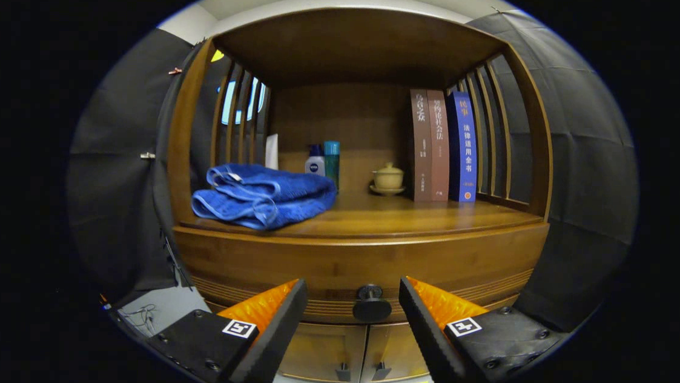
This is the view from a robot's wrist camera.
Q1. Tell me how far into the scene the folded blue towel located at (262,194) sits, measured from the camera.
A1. ~23.2 cm

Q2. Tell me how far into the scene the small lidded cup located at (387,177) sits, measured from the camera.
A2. ~43.5 cm

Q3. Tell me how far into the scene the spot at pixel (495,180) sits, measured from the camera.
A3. ~31.8 cm

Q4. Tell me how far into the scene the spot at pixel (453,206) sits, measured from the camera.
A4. ~31.3 cm

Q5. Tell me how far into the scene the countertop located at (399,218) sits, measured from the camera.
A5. ~25.1 cm

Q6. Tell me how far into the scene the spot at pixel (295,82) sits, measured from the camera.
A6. ~48.5 cm

